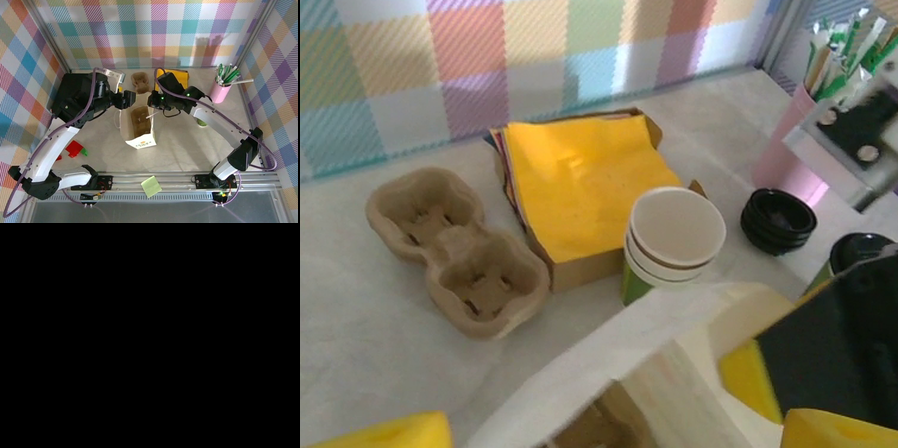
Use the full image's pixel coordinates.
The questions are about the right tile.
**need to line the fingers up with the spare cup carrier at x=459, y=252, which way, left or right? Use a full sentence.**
The side of the gripper that the spare cup carrier at x=459, y=252 is on is the left.

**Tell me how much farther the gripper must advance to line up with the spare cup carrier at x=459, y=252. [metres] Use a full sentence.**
Looking down the gripper's axis, the fingertips are behind the spare cup carrier at x=459, y=252 by 0.36 m.

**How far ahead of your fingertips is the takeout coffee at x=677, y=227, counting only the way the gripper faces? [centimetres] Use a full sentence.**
The remaining forward travel before the fingers are even with the takeout coffee at x=677, y=227 is 32 cm.

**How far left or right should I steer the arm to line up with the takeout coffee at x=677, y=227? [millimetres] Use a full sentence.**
Seen from the wrist camera, the takeout coffee at x=677, y=227 is offset from the fingertips by 59 mm to the right.

